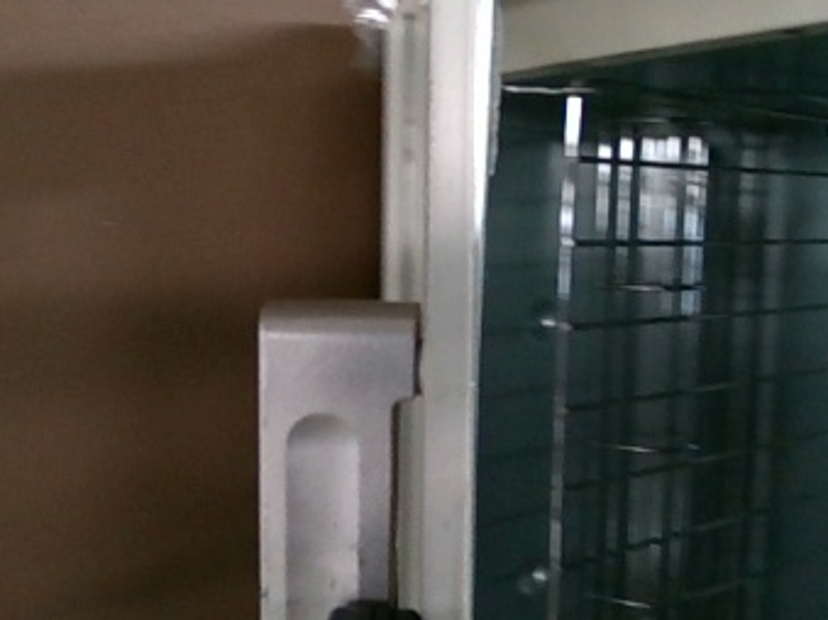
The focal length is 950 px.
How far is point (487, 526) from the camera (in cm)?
31.9
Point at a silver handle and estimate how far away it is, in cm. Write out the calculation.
Location: (333, 472)
Opposite edges: (260, 500), (392, 500)
Apparent size = 392 - 260 = 132 px
True size ≈ 2.4 cm
Depth = focal length · true size / apparent size = 950 · 2.4 / 132 = 17.3 cm
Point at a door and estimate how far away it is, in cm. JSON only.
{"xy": [450, 103], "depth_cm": 14.3}
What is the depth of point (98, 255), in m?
0.280
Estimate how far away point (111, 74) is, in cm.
27.8
